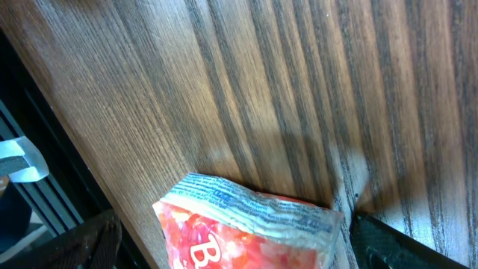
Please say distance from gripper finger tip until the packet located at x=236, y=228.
Around 1 centimetre, I'd say.

